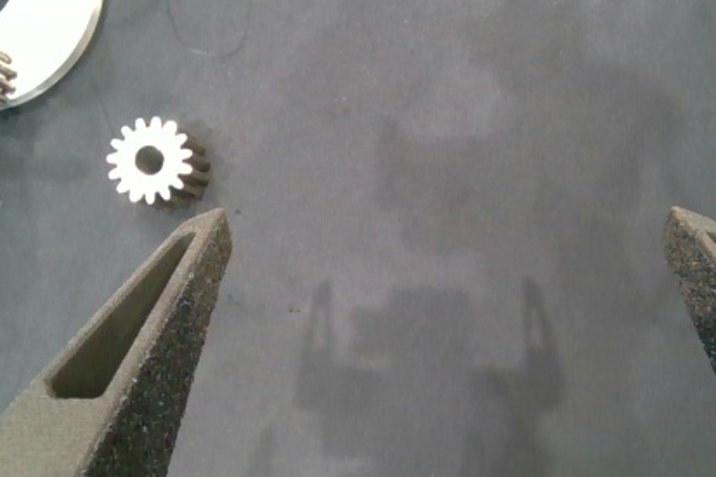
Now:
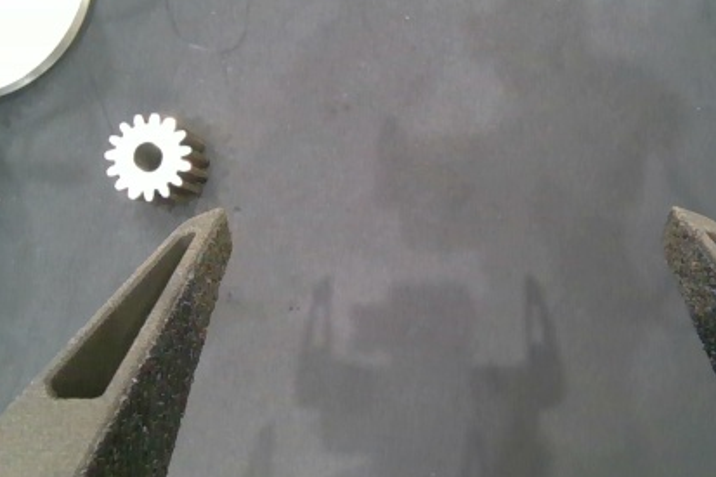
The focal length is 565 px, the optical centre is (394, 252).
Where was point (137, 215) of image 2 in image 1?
[139, 218]
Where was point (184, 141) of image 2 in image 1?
[185, 144]
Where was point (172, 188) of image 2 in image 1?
[173, 190]
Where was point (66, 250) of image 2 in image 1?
[68, 253]
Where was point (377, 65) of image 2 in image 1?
[376, 68]
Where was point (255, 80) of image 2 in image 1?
[255, 84]
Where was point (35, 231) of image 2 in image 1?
[37, 234]
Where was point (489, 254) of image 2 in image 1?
[488, 255]
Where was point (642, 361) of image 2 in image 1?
[640, 362]
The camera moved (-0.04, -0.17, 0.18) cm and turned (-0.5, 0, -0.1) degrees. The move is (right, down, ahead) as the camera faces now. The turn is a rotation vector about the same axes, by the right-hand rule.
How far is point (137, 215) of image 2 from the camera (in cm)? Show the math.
Same point in image 1: (139, 218)
Lens distortion: small
Corrected for the turn = (139, 218) rotated by (0.5, 0, 0.1) degrees = (139, 213)
Shift in x = 139 - 137 = 2 px, too small to triangulate
Estimated depth ≈ 29.4 cm
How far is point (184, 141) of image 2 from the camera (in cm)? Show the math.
Same point in image 1: (185, 144)
Lens distortion: small
Corrected for the turn = (185, 144) rotated by (0.5, 0, 0.1) degrees = (185, 139)
Shift in y = 139 - 141 = -2 px, too small to triangulate
Estimated depth ≈ 27.3 cm
